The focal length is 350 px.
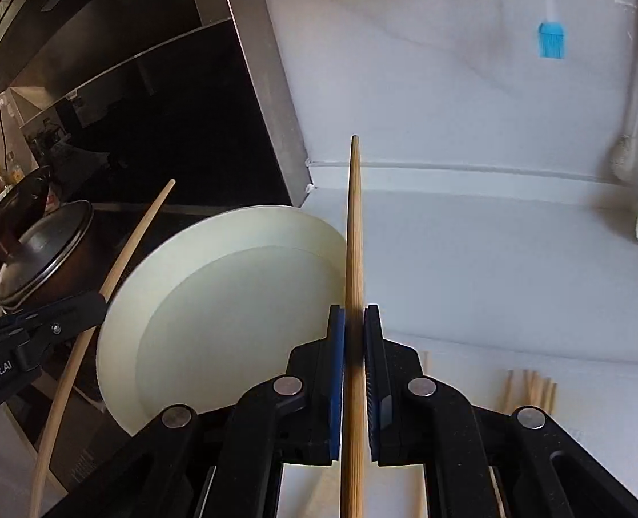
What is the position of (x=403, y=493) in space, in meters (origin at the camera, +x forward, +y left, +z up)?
(0.220, -0.060, -0.182)

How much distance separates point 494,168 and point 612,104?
0.193 metres

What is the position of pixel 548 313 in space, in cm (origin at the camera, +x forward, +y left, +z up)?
(29.8, -23.0, -5.9)

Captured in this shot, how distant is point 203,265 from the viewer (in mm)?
447

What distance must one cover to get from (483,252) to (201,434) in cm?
38.4

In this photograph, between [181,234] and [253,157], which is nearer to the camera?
[181,234]

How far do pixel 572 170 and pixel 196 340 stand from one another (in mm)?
520

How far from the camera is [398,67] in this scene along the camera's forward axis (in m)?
0.383

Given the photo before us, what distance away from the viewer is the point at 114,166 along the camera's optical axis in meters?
0.636

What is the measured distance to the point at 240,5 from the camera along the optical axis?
331 millimetres

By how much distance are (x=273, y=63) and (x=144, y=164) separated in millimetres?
323

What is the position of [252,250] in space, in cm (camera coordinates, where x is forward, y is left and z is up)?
(44.4, 8.5, 1.0)

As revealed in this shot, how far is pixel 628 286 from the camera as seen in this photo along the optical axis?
0.925ft

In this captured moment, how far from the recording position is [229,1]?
0.313m

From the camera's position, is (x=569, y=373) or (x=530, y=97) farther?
(x=530, y=97)

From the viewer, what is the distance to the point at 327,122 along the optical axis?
48.2 centimetres

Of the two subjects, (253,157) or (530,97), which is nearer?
(530,97)

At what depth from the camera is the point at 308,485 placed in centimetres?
24.9

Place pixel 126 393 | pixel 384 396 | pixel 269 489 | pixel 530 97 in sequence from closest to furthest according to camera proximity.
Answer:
pixel 269 489
pixel 384 396
pixel 126 393
pixel 530 97

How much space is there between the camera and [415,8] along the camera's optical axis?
320mm

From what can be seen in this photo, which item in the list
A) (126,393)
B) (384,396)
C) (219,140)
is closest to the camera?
(384,396)

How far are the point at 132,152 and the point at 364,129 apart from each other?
427 millimetres

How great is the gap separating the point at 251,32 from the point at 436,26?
225 mm
